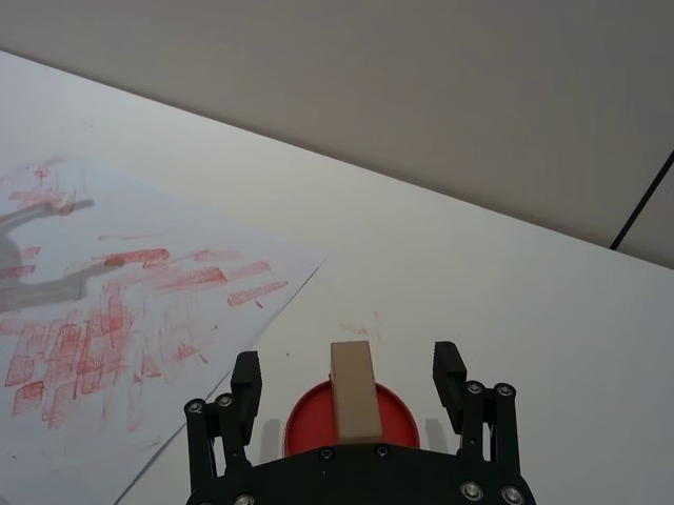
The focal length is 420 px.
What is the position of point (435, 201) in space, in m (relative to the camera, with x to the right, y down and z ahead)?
(0.088, -0.047, 0.376)

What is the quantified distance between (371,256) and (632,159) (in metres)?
0.226

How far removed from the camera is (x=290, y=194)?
1.203ft

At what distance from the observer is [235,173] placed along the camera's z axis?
0.385 metres

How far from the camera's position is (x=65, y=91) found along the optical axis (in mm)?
496

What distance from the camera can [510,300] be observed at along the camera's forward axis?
0.955 feet

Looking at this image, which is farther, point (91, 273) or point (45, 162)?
point (45, 162)

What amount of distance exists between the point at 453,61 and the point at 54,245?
1.120 ft

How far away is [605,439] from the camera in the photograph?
0.220m

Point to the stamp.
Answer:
(354, 387)

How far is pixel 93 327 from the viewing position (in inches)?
9.56

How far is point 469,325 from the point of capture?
0.891ft

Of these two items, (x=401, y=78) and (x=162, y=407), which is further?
(x=401, y=78)

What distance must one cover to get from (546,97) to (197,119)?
35.4 cm

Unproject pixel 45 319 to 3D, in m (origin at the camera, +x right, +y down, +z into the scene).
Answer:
(-0.174, 0.040, 0.244)

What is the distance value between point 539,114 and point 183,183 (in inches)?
12.14

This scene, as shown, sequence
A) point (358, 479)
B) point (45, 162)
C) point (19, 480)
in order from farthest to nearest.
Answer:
point (45, 162)
point (19, 480)
point (358, 479)

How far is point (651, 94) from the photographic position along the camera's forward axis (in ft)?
0.994
